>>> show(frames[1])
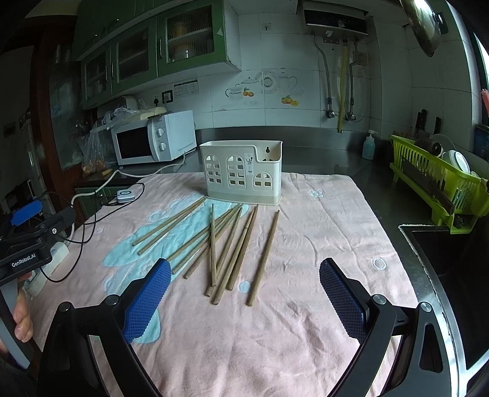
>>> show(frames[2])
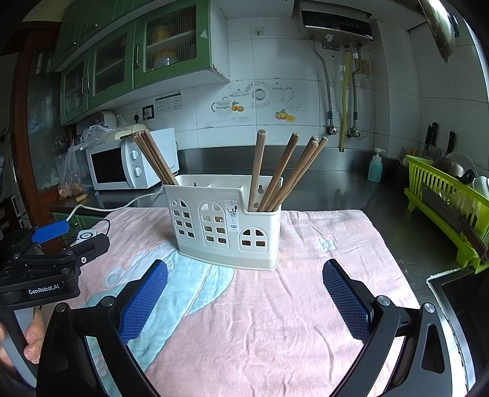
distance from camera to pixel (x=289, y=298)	9.6 inches.
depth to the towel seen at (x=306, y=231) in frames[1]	14.1 inches.
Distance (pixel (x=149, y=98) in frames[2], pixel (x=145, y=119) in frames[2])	5.6 inches.
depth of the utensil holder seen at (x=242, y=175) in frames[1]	17.5 inches.
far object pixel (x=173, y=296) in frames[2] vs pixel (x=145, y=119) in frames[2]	Pixel (x=145, y=119) in frames[2].
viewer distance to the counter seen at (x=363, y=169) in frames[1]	28.6 inches.
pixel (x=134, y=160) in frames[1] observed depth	38.2 inches.
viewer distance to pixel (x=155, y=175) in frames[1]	28.5 inches.
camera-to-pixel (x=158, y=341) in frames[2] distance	6.9 inches.
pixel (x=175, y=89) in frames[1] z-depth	42.2 inches.
